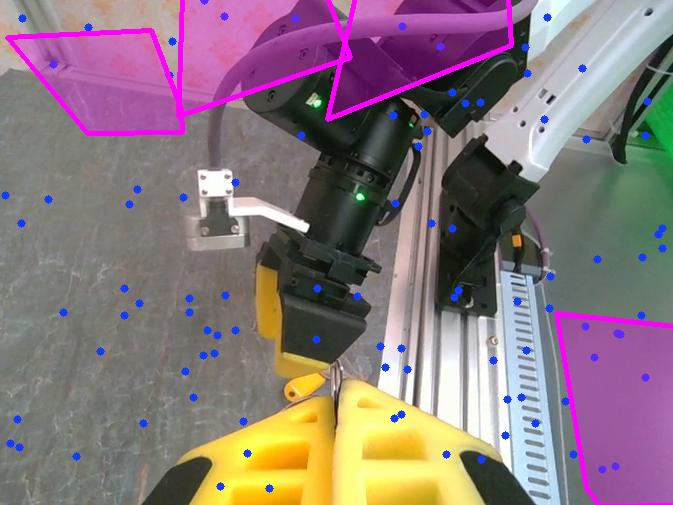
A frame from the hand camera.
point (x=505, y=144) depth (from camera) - 0.400 m
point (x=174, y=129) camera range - 0.640 m
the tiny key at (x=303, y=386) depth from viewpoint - 0.401 m
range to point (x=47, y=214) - 0.522 m
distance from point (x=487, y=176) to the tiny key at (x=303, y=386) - 0.277 m
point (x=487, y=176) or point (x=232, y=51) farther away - point (x=232, y=51)
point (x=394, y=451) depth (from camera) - 0.070 m
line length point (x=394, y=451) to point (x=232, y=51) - 0.786 m
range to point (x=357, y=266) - 0.265 m
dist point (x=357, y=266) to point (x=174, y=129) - 0.499 m
